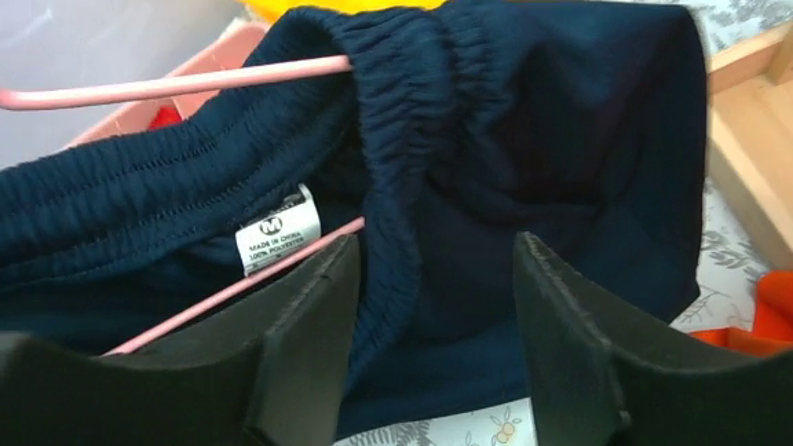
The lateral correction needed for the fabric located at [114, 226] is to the left.
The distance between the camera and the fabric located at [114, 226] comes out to 0.182 m.
